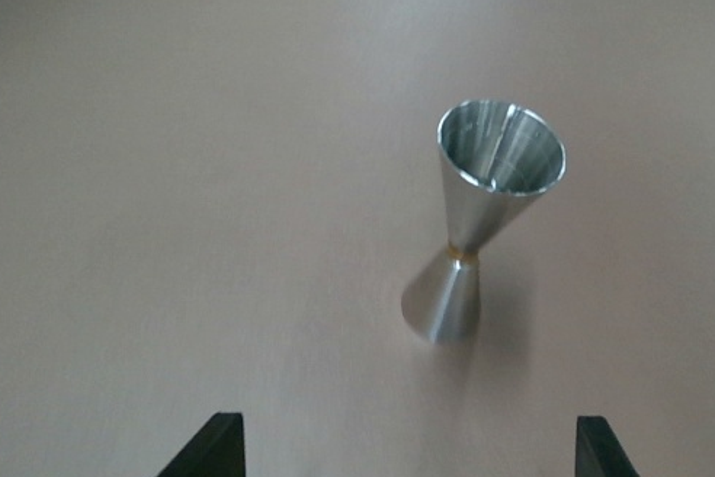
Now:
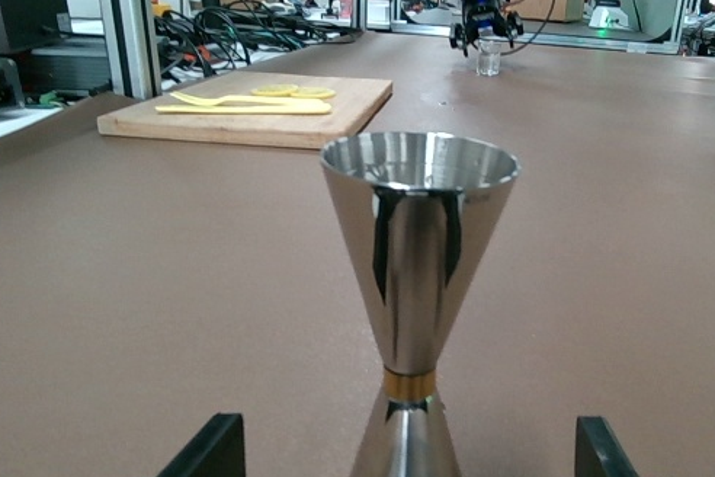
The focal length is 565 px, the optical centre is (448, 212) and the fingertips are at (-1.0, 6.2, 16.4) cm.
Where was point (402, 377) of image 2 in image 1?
[458, 251]
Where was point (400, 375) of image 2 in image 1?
[457, 249]
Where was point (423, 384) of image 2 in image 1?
[471, 259]
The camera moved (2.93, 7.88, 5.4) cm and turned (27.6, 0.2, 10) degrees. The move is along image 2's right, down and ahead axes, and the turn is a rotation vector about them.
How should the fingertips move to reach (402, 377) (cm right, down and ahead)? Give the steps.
Match in image 1: (458, 251)
Lens distortion: small
Without the rotation = (458, 251) rotated by (-27.6, -0.2, -10) degrees = (492, 554)
Parallax in y = 554 - 377 = 177 px
Pixels from centre = 554 - 212 = 342 px
Depth = (focal length * move down - pixels from centre * move ahead) / parallax = (565 * 7.88 - 342 * 5.4) / 177 = (4452.2 - 1846.8) / 177 = 2605.4 / 177 = 14.7 cm
Right of the camera = (x - centre x) * depth / focal length = (402 - 448) * 14.7 / 565 = -1.2 cm
Down from the camera = (y - centre y) * depth / focal length = (377 - 212) * 14.7 / 565 = 4.3 cm
Offset = (right, down, depth) - fingertips = (-1.2, 4.3, 14.7) - (-1.0, 6.2, 16.4) = (-0.2, -1.9, -1.7) cm
Between the fingers? no
